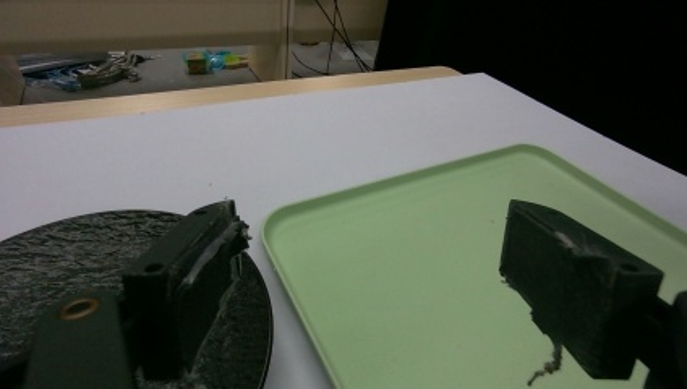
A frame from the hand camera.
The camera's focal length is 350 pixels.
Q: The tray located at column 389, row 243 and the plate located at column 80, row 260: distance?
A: 22.8 cm
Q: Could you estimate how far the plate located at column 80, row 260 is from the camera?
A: 23.7 cm
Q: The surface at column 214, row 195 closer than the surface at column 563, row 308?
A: No
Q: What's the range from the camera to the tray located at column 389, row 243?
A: 30.3 cm
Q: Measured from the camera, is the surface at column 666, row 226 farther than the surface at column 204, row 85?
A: No
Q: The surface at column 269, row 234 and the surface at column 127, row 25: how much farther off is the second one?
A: 101.0 cm
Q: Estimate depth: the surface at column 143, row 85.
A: 183.0 cm
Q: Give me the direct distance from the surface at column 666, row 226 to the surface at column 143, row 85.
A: 210.9 cm
